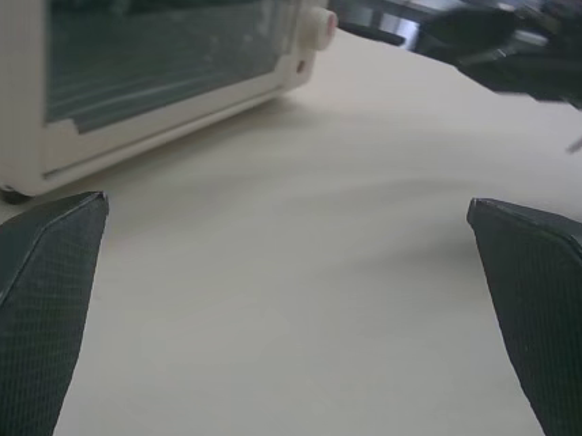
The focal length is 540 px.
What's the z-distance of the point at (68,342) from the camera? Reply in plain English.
Close to 8.0 cm.
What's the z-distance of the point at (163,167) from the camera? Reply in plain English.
Close to 34.4 cm.
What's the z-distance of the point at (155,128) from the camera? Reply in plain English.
Close to 33.9 cm.
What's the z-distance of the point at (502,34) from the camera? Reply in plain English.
Close to 35.0 cm.
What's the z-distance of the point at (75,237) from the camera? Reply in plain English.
Close to 8.3 cm.
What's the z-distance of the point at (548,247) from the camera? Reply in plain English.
Close to 8.0 cm.
